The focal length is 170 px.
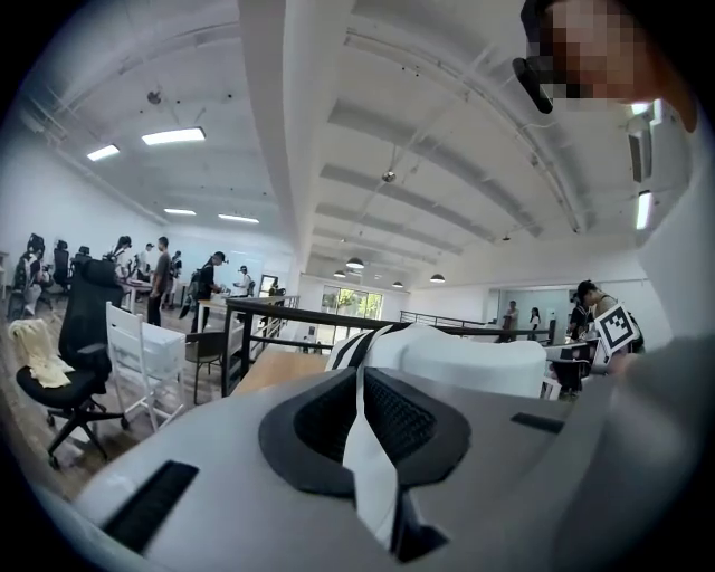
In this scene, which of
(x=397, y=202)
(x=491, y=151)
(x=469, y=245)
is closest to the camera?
(x=491, y=151)

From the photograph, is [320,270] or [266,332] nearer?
[266,332]

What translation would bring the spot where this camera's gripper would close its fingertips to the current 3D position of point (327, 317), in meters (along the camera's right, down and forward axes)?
(-0.219, 0.169, 1.008)

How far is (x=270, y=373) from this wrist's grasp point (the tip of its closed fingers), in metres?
0.801

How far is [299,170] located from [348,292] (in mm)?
5041

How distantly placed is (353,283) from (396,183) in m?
3.955

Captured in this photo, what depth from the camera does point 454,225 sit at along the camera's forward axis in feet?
14.131

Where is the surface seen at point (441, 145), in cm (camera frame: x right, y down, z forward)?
(134.1, -226.5, 212.9)

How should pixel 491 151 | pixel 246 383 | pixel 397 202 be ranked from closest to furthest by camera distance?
pixel 246 383
pixel 491 151
pixel 397 202

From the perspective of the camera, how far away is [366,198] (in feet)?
13.410

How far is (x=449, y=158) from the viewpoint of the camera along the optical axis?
2.300 metres

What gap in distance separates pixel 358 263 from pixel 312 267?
2.616m

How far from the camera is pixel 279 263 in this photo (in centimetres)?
520.6

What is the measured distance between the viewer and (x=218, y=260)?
2265 mm

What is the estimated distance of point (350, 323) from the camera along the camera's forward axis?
3.778ft

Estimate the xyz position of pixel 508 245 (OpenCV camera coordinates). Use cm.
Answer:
(477.8, -127.1, 430.3)

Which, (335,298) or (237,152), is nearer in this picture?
(237,152)

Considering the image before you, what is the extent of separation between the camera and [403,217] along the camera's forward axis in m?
4.722

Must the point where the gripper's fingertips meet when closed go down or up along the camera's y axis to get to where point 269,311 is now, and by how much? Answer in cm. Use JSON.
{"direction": "down", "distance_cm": 11.7}

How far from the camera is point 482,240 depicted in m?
4.898

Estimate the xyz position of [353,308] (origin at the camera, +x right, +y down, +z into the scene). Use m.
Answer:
(-0.213, 0.914, 6.379)

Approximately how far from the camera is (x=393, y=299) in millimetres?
6603

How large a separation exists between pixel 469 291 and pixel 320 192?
570.7cm

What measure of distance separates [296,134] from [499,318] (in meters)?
6.650

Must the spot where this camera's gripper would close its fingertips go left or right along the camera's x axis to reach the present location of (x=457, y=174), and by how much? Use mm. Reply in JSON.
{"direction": "right", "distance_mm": 1719}

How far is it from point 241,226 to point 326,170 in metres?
3.490

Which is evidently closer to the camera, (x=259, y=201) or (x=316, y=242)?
(x=259, y=201)
